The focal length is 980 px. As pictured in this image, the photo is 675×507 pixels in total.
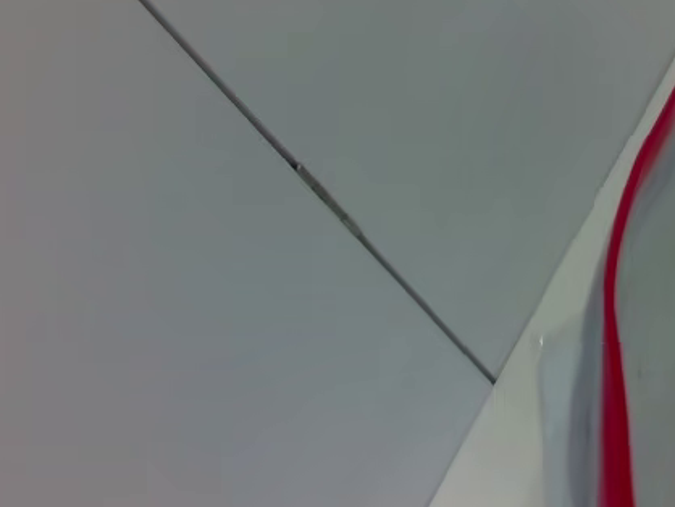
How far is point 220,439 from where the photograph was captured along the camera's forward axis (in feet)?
1.375

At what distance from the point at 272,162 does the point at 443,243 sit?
0.368ft

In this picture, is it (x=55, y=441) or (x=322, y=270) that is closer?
(x=55, y=441)

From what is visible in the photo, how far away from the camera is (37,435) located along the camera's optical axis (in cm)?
36.9

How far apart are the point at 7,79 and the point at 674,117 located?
383 mm

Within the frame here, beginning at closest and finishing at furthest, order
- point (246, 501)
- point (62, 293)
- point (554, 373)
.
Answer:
1. point (62, 293)
2. point (246, 501)
3. point (554, 373)

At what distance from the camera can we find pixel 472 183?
0.508 meters

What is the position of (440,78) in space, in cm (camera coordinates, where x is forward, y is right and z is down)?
(48.9, 5.1, -8.8)

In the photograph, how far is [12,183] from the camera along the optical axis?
35.7 centimetres

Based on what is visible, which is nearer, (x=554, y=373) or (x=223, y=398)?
(x=223, y=398)

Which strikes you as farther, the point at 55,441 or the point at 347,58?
the point at 347,58

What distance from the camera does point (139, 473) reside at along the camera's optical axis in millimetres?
396

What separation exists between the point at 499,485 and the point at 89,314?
21.6cm

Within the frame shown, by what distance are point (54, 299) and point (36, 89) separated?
0.078 meters

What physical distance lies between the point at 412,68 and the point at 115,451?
0.226 meters

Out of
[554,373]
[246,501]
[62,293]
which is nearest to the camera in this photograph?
[62,293]

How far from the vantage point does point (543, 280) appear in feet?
1.792

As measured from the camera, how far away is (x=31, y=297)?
0.364 meters

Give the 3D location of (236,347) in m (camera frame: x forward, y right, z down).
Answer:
(0.422, -0.043, 0.040)

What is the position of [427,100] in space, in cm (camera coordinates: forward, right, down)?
(48.4, 4.4, -7.6)

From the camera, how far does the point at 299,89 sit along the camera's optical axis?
435 millimetres

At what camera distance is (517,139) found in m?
0.527

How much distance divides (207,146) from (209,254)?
1.78 inches
